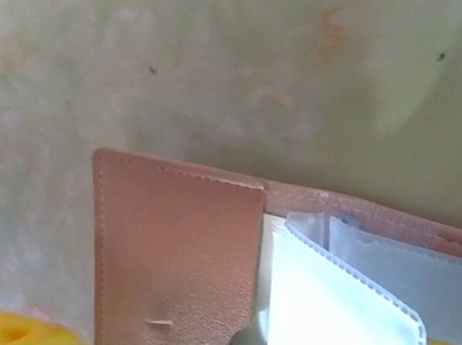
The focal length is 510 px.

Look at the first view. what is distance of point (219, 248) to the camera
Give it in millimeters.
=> 151 millimeters.
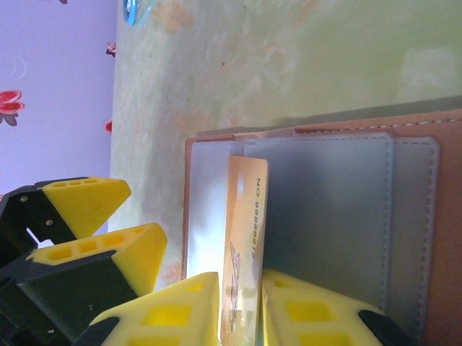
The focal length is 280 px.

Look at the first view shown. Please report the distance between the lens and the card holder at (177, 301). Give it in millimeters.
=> 164 millimeters.
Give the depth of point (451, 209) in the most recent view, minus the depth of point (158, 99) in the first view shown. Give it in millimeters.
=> -104 millimeters.
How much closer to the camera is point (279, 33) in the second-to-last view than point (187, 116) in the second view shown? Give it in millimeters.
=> 73 millimeters.
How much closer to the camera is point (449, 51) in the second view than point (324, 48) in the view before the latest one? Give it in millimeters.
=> 59 millimeters.
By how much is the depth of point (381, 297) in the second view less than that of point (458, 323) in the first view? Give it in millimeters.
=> 37 millimeters.
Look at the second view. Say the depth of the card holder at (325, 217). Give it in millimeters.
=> 89 millimeters.
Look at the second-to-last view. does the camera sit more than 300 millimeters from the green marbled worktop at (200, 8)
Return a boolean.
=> False
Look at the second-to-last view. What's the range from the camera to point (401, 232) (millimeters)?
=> 116 millimeters.
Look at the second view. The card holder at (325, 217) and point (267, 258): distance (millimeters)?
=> 34 millimeters.
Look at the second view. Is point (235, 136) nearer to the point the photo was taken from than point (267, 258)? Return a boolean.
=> False
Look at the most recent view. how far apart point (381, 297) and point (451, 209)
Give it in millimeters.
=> 29 millimeters.
